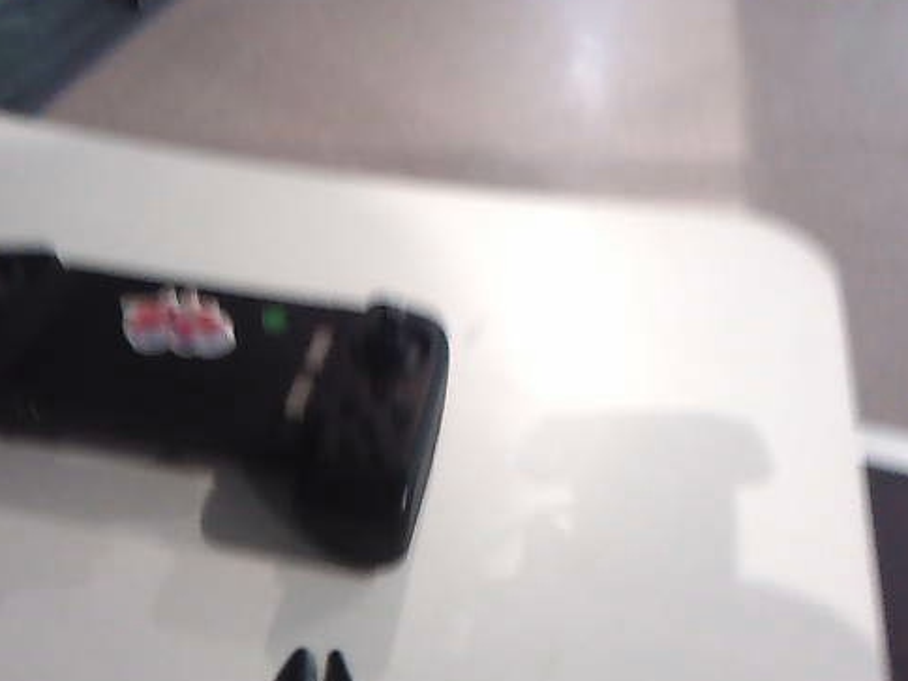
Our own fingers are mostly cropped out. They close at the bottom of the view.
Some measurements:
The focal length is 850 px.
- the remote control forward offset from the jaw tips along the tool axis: 20 centimetres
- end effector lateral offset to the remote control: 8 centimetres left
